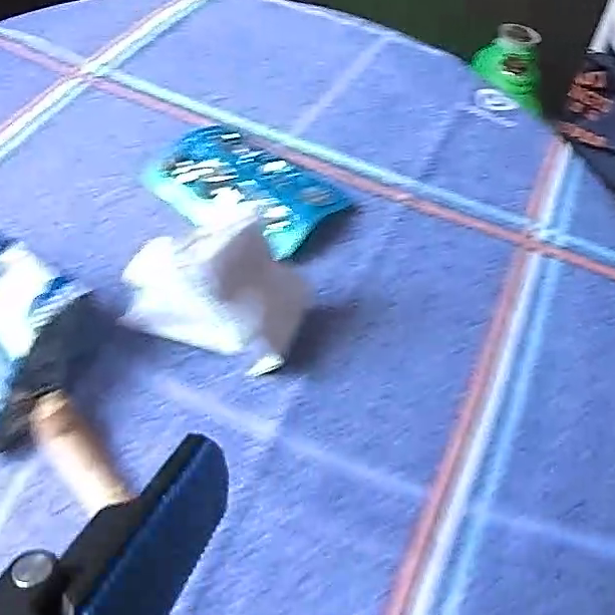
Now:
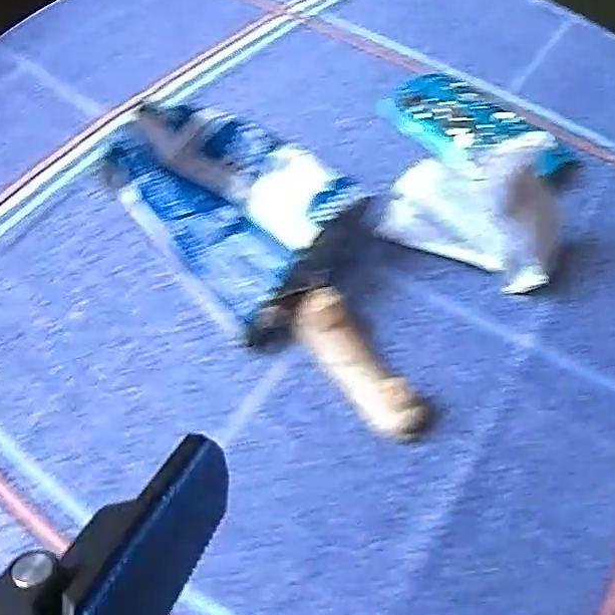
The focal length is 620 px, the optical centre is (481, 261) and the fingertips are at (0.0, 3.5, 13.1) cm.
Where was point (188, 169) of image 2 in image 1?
out of view
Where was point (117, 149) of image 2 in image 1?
out of view
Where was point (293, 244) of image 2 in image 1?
[15, 352]
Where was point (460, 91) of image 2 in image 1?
[232, 144]
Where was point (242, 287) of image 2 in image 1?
out of view
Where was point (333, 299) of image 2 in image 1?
[60, 404]
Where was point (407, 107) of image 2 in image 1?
[172, 171]
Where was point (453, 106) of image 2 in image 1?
[215, 165]
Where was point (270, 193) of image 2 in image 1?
out of view
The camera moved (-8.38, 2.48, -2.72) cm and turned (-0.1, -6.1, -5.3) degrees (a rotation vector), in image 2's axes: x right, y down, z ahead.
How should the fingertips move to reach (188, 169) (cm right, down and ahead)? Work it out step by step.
In image 1: out of view, so can't triangulate
Estimated depth ≈ 22.6 cm
Right of the camera ≈ -11.7 cm
Down from the camera ≈ -3.7 cm
Offset = (right, down, depth) − fingertips = (-11.7, -3.7, 22.6) − (0.0, 3.5, 13.1) = (-11.7, -7.2, 9.5) cm
Is that point where the fingertips would close? no
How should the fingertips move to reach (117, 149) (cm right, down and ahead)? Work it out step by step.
In image 1: out of view, so can't triangulate
Estimated depth ≈ 21.2 cm
Right of the camera ≈ -14.4 cm
Down from the camera ≈ -4.4 cm
Offset = (right, down, depth) − fingertips = (-14.4, -4.4, 21.2) − (0.0, 3.5, 13.1) = (-14.4, -7.9, 8.1) cm
Is that point where the fingertips would close? no
